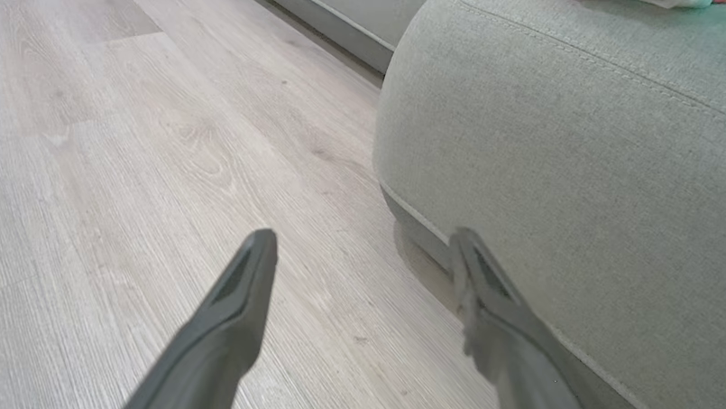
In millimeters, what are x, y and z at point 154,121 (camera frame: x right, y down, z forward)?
(-365, -146, 770)

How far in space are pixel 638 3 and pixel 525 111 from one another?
0.404 feet

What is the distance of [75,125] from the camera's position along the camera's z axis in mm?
747

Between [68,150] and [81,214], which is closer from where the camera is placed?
[81,214]

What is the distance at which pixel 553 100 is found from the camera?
0.327 m

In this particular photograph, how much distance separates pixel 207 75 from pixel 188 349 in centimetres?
92.1

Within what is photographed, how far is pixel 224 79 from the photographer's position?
0.895m

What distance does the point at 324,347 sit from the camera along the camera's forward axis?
500 mm

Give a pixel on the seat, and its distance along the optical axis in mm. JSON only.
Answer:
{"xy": [702, 194], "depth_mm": 268}

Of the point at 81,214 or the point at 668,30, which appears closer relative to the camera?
the point at 668,30

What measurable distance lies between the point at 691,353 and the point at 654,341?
0.024 metres

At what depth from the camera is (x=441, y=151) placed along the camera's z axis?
425 mm

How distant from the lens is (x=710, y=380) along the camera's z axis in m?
0.299

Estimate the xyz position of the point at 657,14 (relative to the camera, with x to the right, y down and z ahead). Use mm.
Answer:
(225, -145, 320)

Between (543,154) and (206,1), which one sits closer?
(543,154)

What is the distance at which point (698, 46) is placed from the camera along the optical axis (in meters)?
0.296

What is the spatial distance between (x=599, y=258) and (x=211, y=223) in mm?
483

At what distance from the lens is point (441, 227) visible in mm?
462
